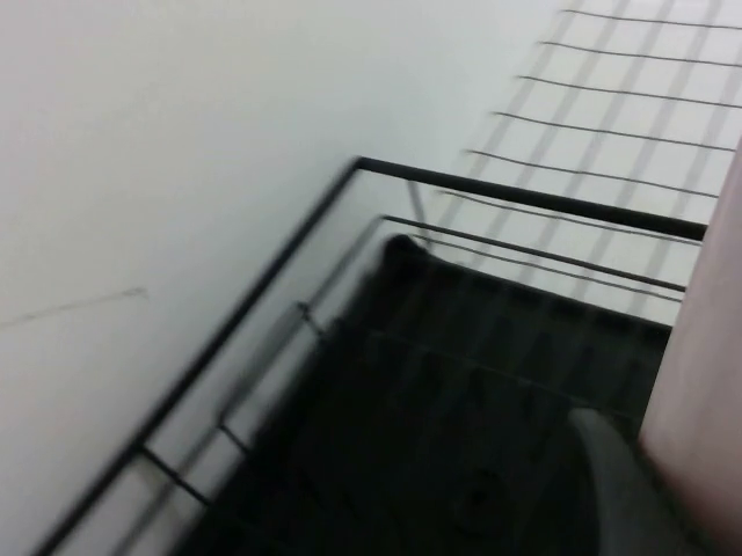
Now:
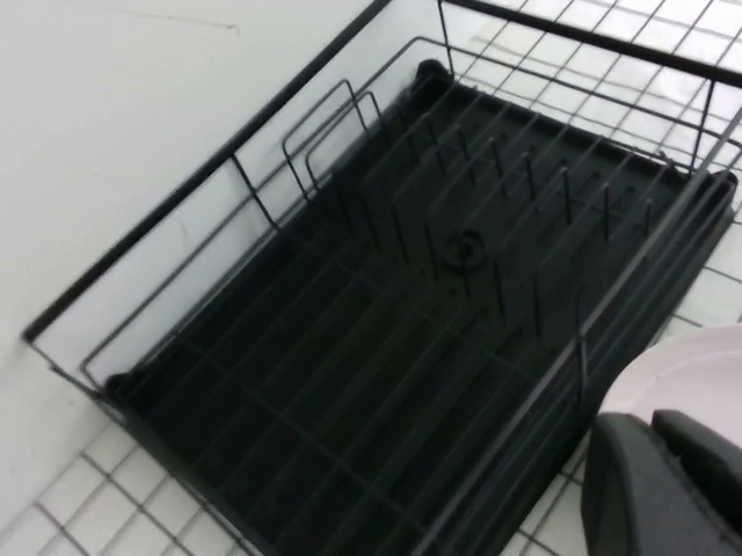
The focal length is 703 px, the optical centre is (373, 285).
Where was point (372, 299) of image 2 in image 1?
out of view
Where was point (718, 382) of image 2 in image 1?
out of view
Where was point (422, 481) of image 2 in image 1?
out of view
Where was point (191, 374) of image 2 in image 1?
out of view
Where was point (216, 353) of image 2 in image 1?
out of view
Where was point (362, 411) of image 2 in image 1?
out of view
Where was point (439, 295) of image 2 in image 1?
out of view
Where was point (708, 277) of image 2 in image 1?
out of view
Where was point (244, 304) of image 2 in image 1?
out of view
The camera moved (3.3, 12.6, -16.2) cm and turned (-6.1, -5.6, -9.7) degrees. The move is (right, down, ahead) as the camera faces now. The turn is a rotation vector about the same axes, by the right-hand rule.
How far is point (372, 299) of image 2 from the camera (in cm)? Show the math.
Match in image 1: out of view, so can't triangulate
Estimated depth ≈ 58.3 cm
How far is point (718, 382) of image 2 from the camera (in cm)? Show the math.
Match in image 1: out of view, so can't triangulate
Estimated depth ≈ 45.7 cm
